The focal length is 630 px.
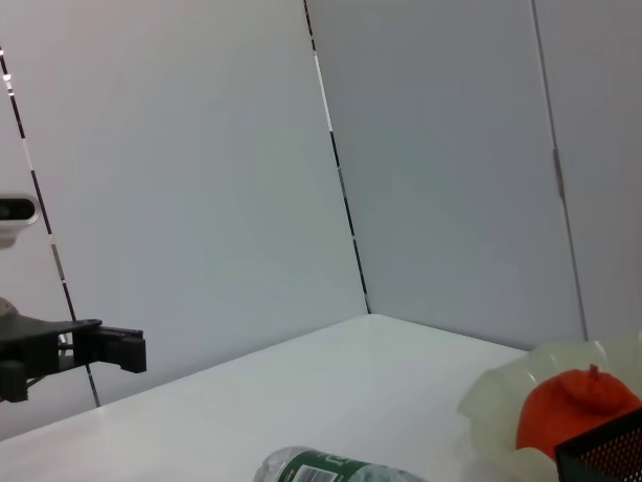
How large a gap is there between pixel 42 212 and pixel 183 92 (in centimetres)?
23.4

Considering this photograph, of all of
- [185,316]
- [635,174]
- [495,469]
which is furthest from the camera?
[185,316]

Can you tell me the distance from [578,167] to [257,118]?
0.462 metres

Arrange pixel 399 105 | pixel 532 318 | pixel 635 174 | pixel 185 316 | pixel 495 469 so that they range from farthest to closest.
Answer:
1. pixel 185 316
2. pixel 399 105
3. pixel 532 318
4. pixel 635 174
5. pixel 495 469

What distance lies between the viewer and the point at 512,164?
634 mm

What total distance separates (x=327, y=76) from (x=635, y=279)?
516 mm

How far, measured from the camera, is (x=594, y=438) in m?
0.273

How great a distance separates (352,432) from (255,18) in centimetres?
57.9

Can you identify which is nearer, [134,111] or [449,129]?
[449,129]

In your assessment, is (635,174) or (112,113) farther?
(112,113)

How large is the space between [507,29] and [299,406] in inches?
16.70

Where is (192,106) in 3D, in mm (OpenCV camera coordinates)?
(-170, -180, 850)

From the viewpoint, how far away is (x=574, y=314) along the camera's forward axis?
0.613 m

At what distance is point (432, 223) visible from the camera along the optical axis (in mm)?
774

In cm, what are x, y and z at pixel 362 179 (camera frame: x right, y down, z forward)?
(5.8, -8.7, 88.9)

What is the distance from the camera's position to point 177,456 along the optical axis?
60.4cm

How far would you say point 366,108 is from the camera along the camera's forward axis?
836 mm

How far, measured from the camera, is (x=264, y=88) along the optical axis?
2.904 feet

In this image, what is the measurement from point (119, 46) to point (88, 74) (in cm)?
5.4

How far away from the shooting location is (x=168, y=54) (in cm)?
83.5

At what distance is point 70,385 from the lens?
815mm

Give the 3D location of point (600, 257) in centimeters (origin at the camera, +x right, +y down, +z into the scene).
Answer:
(25.1, 1.5, 57.0)

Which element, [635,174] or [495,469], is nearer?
[495,469]
